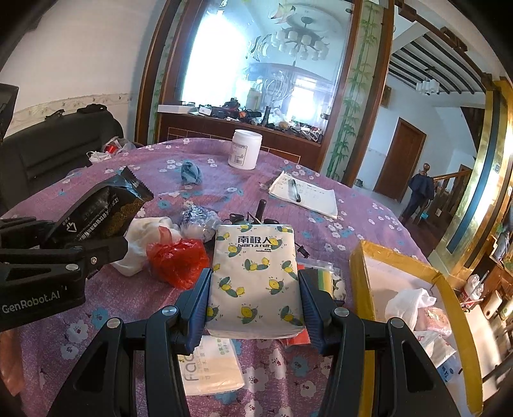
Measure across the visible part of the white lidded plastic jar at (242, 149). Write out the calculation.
Physical span ≈ 8.3 cm
Endpoints: (230, 147), (258, 153)
Span in the image = √((258 - 230)² + (153 - 147)²) = 29 px
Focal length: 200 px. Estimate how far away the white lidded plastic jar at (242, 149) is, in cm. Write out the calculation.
Depth = focal length × physical span / span in the image = 200 × 8.3 / 29 = 57.2 cm
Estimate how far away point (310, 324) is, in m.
0.080
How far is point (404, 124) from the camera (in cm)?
321.5
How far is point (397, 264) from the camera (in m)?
0.273
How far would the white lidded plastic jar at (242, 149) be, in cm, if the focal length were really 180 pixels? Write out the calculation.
Depth = focal length × physical span / span in the image = 180 × 8.3 / 29 = 51.5 cm
